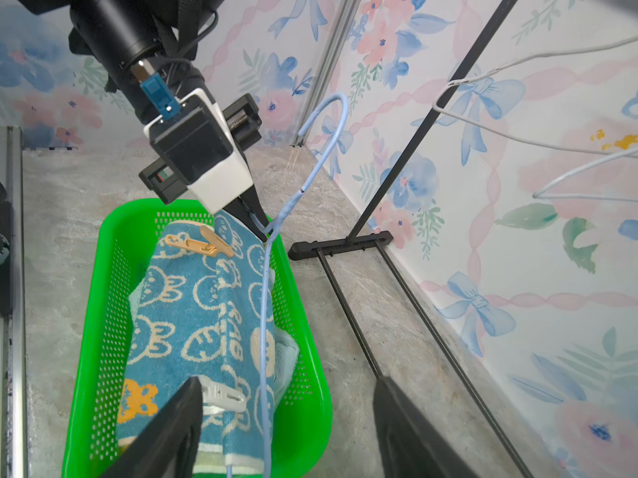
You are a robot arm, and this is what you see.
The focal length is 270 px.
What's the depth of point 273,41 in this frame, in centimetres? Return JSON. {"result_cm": 67.3}
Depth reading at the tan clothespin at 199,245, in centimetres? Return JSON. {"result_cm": 35.2}
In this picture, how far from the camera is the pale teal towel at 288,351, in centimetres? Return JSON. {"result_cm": 35.1}
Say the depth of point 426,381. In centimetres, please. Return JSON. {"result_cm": 53.0}
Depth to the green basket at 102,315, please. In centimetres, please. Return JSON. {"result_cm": 28.6}
